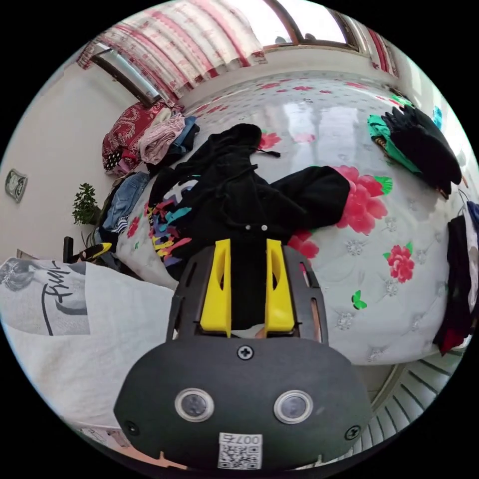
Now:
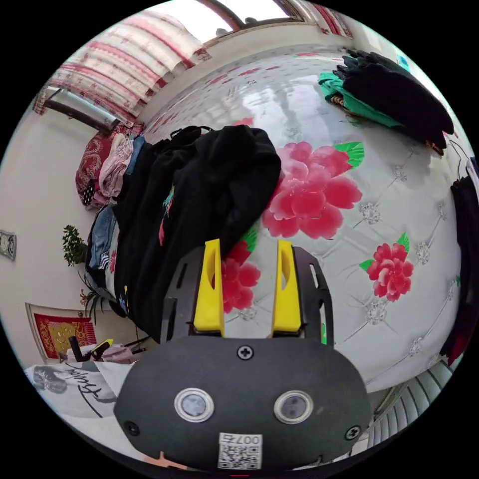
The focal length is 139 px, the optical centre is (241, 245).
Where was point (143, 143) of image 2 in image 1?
[194, 123]
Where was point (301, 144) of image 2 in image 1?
[352, 168]
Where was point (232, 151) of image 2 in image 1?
moved
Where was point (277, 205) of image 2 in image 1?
hidden
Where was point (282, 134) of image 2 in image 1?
[338, 156]
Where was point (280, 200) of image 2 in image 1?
hidden
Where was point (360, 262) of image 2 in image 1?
[383, 253]
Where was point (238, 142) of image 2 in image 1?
moved
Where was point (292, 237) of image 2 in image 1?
[343, 228]
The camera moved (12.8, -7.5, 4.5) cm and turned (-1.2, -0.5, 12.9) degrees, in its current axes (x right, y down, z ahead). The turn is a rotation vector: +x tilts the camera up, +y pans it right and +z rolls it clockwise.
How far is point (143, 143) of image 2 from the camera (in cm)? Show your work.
Match in image 1: (194, 123)
Lens distortion: too large to triangulate
Depth by eye ≈ 54.4 cm
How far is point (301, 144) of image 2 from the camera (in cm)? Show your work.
Match in image 1: (352, 168)
Lens distortion: too large to triangulate
Depth by eye ≈ 21.5 cm
